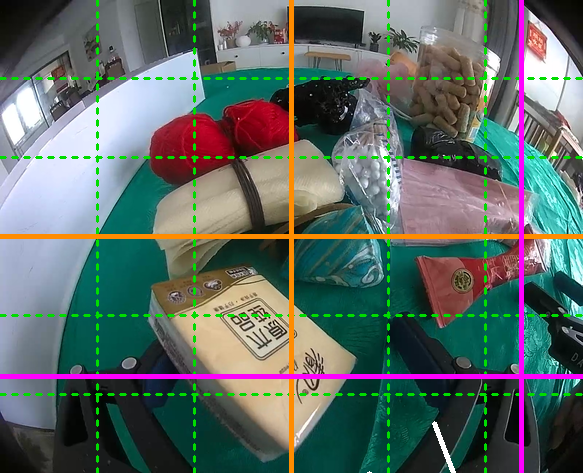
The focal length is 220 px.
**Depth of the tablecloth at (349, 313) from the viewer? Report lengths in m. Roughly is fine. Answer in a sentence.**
The camera sees the tablecloth at (349, 313) at a depth of 0.11 m.

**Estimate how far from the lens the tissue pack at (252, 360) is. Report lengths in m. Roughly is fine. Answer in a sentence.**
In camera coordinates, the tissue pack at (252, 360) has a depth of 0.07 m.

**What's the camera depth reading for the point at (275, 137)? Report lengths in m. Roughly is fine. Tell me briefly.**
The point at (275, 137) sits 0.16 m from the camera.

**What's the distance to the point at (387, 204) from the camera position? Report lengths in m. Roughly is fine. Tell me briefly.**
The camera depth at the point at (387, 204) is 0.12 m.

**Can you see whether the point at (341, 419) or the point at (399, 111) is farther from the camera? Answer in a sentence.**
Between the point at (399, 111) and the point at (341, 419), the one that lies farther from the camera is the point at (399, 111).

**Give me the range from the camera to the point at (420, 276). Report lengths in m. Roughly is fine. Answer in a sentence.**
Relative to the camera, the point at (420, 276) sits at a depth of 0.12 m.

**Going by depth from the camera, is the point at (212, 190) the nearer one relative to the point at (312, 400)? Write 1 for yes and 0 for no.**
0

